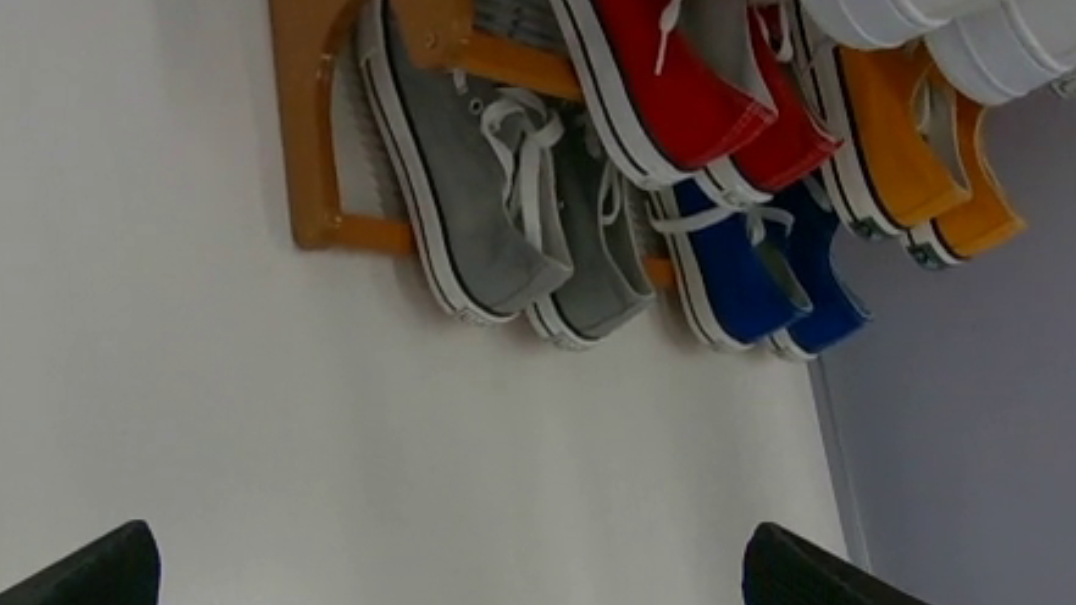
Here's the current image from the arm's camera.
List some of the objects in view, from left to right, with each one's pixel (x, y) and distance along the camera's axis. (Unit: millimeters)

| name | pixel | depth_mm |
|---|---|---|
| gray sneaker | [601, 213] | 597 |
| blue sneaker | [735, 289] | 688 |
| blue sneaker | [806, 232] | 726 |
| orange sneaker | [891, 176] | 583 |
| orange sneaker | [986, 220] | 612 |

